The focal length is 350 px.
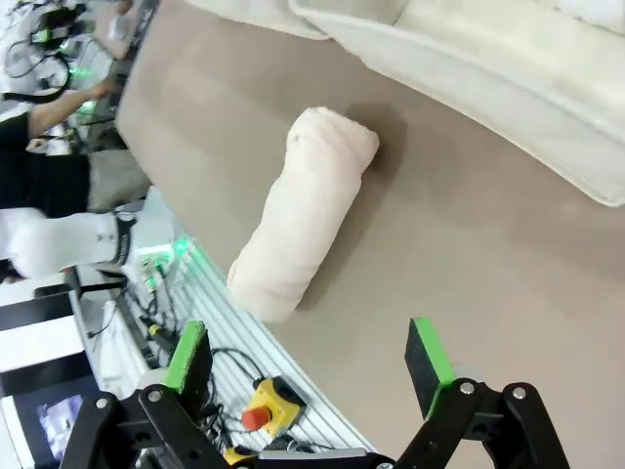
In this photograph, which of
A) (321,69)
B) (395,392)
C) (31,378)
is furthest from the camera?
(31,378)

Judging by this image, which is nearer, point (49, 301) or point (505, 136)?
point (505, 136)

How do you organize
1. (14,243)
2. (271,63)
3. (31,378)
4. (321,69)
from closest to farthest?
1. (321,69)
2. (271,63)
3. (14,243)
4. (31,378)

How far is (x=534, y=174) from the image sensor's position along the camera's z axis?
9.18 inches

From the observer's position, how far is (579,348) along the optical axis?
0.210m

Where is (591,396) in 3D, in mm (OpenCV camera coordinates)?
(223, 124, 199)

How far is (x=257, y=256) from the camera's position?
0.325 meters

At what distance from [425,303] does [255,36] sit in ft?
1.318

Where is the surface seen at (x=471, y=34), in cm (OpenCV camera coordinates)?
(13.9, -18.2, 25.2)

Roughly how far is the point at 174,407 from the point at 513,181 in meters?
0.269

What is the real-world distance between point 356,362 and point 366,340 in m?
0.027

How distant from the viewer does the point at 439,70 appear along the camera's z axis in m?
0.187

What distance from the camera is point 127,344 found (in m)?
0.952

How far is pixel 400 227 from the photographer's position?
30.8cm

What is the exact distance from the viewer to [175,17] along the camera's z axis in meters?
0.580

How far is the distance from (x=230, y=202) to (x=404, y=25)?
30.1 cm

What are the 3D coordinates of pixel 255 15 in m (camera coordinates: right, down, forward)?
(-0.068, -0.266, 0.353)

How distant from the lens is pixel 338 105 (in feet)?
1.137

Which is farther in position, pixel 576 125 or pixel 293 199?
pixel 293 199

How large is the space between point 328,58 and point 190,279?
59.5 cm

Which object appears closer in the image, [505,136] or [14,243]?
[505,136]

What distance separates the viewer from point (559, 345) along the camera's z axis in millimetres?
221

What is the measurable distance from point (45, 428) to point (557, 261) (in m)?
1.158
